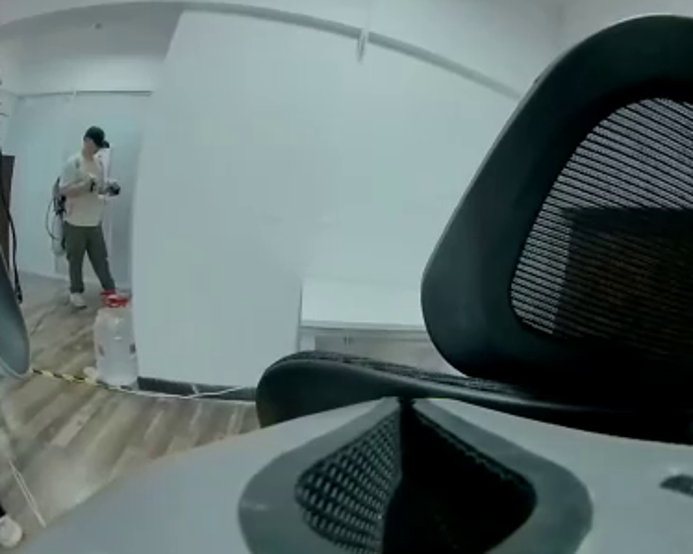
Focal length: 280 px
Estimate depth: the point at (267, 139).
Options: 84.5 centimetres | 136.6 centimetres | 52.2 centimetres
136.6 centimetres
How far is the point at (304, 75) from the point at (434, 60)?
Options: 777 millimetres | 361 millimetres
777 millimetres
